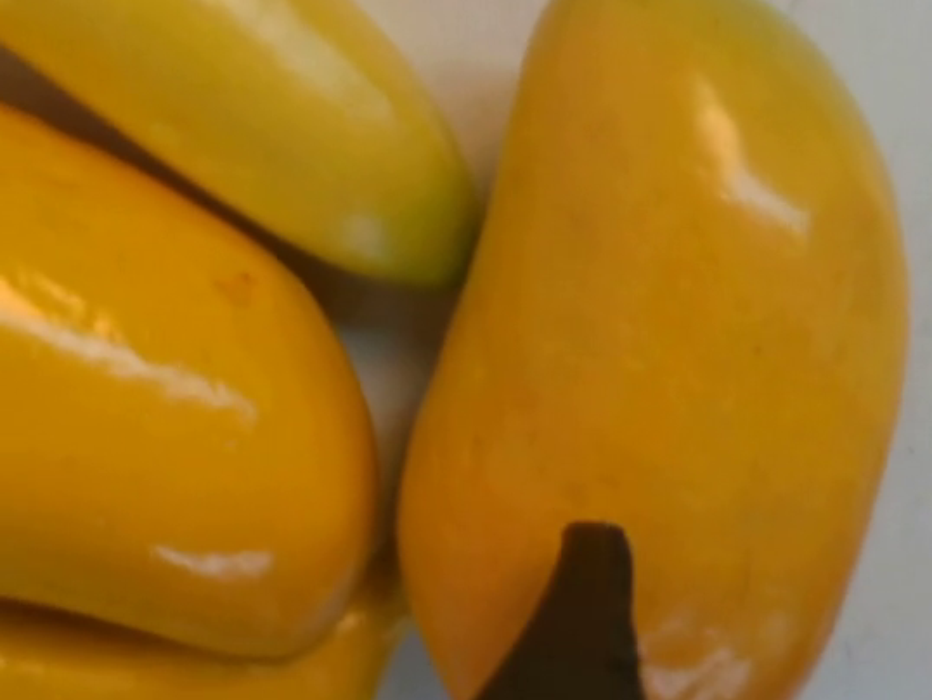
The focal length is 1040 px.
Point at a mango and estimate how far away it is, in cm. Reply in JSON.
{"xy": [191, 470], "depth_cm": 13.7}
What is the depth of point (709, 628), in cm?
13.1
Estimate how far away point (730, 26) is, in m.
0.124
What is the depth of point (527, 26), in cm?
15.9
